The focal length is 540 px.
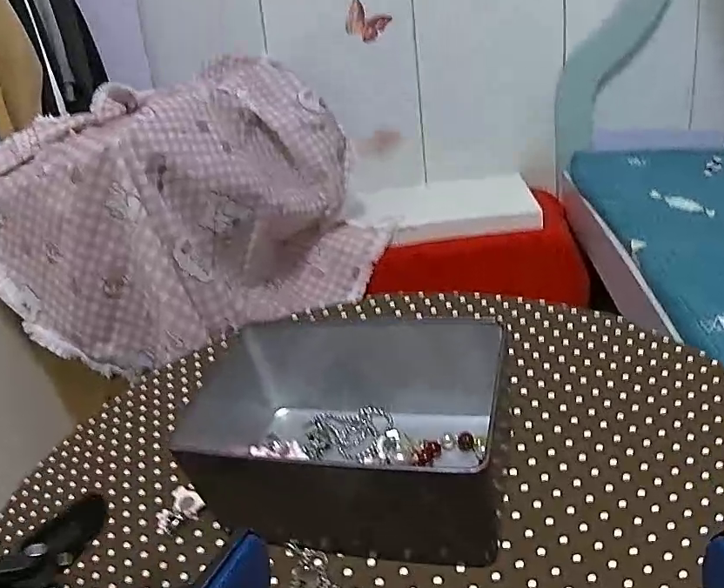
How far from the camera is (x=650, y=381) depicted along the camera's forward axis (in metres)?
0.281

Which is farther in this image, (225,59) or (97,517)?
(225,59)

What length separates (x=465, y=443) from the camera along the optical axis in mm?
265

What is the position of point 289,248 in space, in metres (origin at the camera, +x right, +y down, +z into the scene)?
(-0.164, -0.104, 1.200)

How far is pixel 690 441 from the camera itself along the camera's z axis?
0.768 ft

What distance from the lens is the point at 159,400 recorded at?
14.47 inches

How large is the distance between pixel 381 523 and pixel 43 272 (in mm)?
893

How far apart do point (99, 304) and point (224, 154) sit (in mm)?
343

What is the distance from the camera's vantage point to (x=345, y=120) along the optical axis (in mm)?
1455

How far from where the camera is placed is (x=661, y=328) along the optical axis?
2.650ft

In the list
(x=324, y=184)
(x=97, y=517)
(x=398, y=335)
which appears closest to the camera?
(x=97, y=517)

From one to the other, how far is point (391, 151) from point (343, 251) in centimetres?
39.2

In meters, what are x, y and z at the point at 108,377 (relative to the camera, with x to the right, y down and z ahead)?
(-0.528, 0.147, 1.010)

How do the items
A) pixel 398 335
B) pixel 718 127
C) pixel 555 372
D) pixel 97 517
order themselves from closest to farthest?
1. pixel 97 517
2. pixel 398 335
3. pixel 555 372
4. pixel 718 127

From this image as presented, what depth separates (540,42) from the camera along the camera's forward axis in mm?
1288

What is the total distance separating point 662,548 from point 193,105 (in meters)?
0.995

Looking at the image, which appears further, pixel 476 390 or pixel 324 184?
pixel 324 184

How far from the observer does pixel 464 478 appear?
177mm

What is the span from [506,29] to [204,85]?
776 mm

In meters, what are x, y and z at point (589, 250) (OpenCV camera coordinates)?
(0.555, -0.121, 1.248)

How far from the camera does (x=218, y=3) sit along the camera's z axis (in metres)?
1.287

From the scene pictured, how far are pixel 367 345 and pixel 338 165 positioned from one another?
0.997 meters

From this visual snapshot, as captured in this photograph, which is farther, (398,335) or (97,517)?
(398,335)
